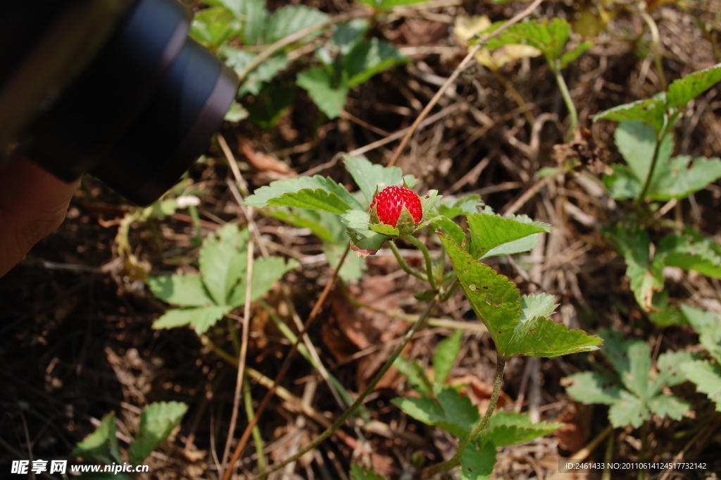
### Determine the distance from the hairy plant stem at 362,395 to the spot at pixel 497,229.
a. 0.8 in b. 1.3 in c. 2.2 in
c. 2.2 in

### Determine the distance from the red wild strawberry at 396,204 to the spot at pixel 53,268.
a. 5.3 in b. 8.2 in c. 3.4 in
a. 5.3 in

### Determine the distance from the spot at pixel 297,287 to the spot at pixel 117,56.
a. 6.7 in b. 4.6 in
b. 4.6 in

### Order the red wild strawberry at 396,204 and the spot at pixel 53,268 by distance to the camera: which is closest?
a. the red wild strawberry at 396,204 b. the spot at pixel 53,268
a. the red wild strawberry at 396,204

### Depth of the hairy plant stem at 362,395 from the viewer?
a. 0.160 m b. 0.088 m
a. 0.160 m

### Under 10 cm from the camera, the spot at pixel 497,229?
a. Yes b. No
b. No

